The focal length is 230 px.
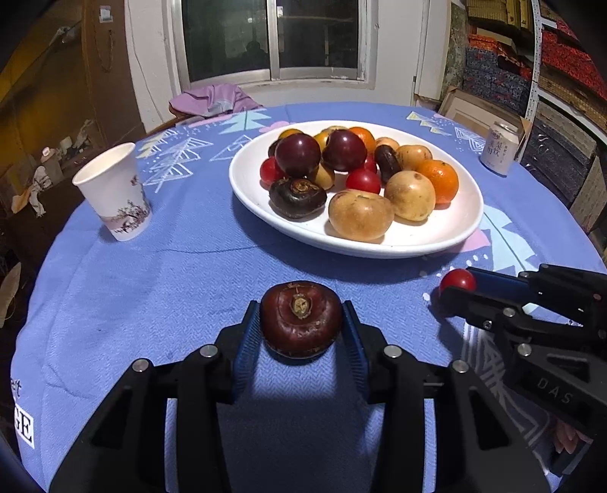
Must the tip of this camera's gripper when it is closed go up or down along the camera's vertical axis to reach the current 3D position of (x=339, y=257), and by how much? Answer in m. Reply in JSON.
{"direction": "up", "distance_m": 0.029}

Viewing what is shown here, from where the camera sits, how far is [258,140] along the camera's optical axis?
0.826ft

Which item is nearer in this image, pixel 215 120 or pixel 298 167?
pixel 298 167

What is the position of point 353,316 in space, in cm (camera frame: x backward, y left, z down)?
(-10.7, -2.5, 3.2)

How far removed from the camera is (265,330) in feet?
0.357

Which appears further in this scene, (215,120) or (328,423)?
(215,120)

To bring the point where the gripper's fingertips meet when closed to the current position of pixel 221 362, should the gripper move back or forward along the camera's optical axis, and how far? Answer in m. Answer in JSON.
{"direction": "back", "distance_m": 0.056}

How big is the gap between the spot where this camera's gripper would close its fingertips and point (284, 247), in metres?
0.063

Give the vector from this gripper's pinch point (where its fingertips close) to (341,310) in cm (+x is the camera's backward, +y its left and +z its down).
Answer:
(1.5, -2.2, -0.4)

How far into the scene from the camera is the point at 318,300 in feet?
0.373

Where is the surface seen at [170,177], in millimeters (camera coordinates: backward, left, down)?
(-276, 179, -101)

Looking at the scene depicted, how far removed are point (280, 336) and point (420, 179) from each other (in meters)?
0.158

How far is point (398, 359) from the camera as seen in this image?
72 mm

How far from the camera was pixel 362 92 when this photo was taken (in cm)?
112.9

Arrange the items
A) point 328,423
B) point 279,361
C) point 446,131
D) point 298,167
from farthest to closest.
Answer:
1. point 446,131
2. point 298,167
3. point 279,361
4. point 328,423

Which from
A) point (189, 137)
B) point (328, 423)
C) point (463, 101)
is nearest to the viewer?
point (328, 423)

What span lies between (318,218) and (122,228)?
19.0 centimetres

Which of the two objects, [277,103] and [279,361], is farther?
[277,103]

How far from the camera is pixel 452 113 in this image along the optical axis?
3.434ft

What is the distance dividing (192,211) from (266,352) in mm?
163

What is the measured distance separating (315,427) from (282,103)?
1.388 m

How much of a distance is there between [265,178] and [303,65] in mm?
1346

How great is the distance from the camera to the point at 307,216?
19.1 centimetres

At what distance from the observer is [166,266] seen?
168mm

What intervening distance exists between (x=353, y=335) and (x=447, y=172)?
0.179 m

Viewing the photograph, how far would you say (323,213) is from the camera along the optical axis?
0.195 meters

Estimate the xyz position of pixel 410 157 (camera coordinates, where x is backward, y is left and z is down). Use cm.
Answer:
(-21.2, -11.6, -9.7)
